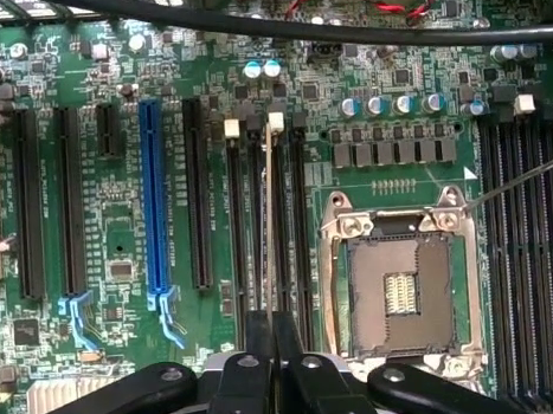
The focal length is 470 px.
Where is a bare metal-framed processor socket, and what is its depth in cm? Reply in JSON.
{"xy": [400, 289], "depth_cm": 22.6}
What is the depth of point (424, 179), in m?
0.23
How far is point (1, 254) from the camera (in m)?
0.22
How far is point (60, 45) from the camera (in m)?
0.23
